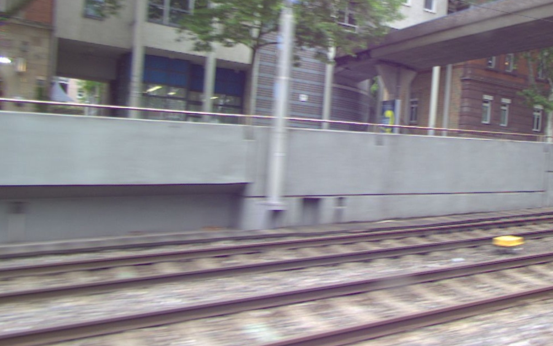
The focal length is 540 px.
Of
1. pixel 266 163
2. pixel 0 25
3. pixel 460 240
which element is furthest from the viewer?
pixel 0 25

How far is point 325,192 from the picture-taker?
41.9 ft

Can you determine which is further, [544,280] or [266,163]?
[266,163]

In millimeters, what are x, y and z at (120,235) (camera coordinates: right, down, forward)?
(-3107, 1207, 11574)

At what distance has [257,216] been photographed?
39.4ft

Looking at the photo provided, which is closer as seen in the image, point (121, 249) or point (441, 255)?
point (441, 255)

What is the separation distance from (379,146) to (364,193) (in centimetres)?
120

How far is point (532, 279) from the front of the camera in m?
7.85

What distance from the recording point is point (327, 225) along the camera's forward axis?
12.2 metres

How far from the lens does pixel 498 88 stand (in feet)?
121

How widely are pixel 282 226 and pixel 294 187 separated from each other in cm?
88

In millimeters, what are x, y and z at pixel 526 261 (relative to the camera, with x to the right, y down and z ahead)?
(4244, 1445, 8753)

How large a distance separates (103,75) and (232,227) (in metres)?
23.2

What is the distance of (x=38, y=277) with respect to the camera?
8.58m

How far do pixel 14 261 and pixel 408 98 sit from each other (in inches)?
1429

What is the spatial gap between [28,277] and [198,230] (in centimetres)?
421

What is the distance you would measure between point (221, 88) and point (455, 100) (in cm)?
1618

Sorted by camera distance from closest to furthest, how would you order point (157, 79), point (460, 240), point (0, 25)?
point (460, 240), point (0, 25), point (157, 79)

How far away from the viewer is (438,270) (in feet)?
25.9

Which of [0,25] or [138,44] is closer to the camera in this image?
[0,25]

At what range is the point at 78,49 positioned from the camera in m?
31.2

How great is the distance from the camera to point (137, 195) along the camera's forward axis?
37.8ft

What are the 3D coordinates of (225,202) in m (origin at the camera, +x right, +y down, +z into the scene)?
(-1.12, 0.64, 12.64)
